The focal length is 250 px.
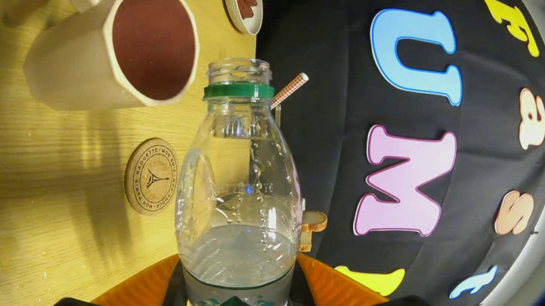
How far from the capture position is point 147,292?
0.085 meters

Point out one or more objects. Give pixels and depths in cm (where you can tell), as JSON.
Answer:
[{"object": "bottle", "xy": [238, 205], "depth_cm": 9.5}, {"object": "coaster", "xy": [151, 176], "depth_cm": 24.2}, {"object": "cup", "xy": [113, 50]}]

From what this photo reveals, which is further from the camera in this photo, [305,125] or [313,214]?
[305,125]

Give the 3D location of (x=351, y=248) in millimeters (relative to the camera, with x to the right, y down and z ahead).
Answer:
(259, 344, 704)

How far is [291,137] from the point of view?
27.28 inches

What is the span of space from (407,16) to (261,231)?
830 millimetres

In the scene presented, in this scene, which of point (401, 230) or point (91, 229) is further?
point (401, 230)

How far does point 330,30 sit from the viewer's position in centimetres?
63.0

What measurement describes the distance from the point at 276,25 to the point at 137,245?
0.729 metres

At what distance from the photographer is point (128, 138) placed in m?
0.215

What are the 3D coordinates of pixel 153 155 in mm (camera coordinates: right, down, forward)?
(-129, 3, 247)

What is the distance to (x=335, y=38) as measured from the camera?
2.069ft

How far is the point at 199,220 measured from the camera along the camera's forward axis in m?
0.095

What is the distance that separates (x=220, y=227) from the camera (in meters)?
0.094

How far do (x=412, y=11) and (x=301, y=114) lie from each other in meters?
0.554

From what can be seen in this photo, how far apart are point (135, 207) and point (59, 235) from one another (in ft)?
0.308

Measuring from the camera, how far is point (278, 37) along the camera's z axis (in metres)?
0.663

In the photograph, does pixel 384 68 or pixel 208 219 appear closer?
pixel 208 219
